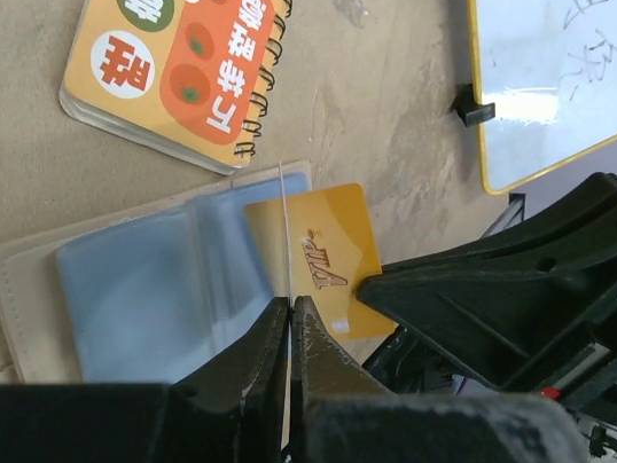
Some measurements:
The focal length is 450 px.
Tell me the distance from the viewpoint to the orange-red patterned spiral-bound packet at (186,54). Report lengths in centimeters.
about 16.9 centimeters

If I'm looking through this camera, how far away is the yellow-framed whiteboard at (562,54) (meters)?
about 0.390 meters

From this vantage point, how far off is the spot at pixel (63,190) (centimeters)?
about 15.2 centimeters

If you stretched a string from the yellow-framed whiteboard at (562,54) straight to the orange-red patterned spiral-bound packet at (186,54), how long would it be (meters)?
about 0.363 meters

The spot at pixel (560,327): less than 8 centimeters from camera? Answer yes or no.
no

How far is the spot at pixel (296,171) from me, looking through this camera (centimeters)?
about 24.4 centimeters

